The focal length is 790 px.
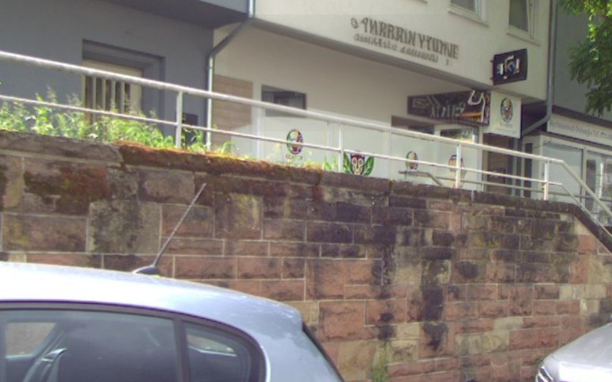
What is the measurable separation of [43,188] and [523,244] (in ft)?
16.1

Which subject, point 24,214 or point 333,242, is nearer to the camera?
point 24,214

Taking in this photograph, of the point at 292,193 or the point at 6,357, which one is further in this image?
the point at 292,193

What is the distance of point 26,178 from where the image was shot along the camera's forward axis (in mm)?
4299

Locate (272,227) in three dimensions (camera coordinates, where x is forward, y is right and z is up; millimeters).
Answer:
(5528, -240, -248)

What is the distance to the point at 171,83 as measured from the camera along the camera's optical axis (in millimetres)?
5222

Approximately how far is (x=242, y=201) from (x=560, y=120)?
14.2m

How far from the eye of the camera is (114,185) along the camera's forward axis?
4.67 metres

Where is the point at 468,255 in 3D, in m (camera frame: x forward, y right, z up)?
(7.09, 1.44, -0.56)

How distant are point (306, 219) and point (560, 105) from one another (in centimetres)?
1320

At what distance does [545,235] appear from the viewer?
26.1 feet

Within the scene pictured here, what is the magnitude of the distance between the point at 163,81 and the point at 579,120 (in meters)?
15.4

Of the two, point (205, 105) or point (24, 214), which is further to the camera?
point (205, 105)

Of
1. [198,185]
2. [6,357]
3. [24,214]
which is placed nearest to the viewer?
[6,357]

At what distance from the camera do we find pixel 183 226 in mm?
4990

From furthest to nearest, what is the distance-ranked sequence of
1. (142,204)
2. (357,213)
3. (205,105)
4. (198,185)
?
1. (205,105)
2. (357,213)
3. (198,185)
4. (142,204)

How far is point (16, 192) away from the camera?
425cm

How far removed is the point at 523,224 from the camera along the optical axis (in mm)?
7725

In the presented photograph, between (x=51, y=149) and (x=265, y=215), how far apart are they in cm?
161

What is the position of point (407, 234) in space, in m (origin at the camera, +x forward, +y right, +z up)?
(6.56, 0.83, -0.36)

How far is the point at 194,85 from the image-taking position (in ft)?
17.5

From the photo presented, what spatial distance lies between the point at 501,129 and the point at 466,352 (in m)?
9.74

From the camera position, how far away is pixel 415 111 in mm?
15309
